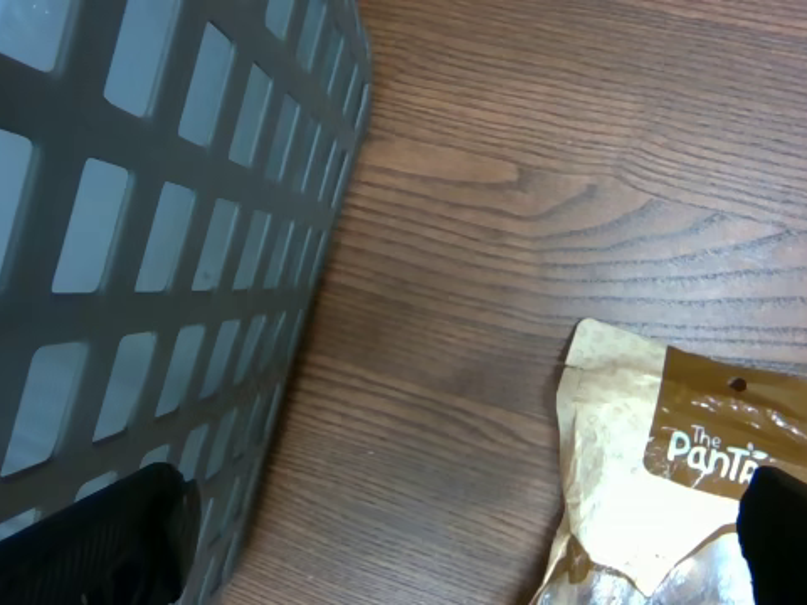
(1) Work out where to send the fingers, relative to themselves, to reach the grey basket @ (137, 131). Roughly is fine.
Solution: left: 64 millimeters, then up: 55 millimeters, then forward: 46 millimeters
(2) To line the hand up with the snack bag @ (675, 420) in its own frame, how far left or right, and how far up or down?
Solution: right: 99 millimeters, then down: 79 millimeters
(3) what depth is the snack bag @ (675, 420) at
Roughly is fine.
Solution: 239 millimeters
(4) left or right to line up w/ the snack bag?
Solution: right
